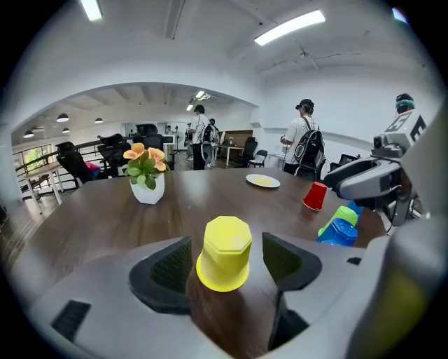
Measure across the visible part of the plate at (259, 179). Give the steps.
Actual size ≈ 15.5 cm
Opposite edges: (246, 177), (279, 184)
Size in the image = √((279 − 246)² + (184 − 177)²) = 34 px
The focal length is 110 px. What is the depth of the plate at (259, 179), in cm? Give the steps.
Depth = focal length × actual size ÷ size in the image = 110 × 15.5 ÷ 34 = 50.1 cm
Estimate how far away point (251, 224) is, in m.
0.218
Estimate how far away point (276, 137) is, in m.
2.598
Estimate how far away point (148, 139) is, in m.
1.231
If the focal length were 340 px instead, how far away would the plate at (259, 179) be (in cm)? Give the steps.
Depth = focal length × actual size ÷ size in the image = 340 × 15.5 ÷ 34 = 155.0 cm
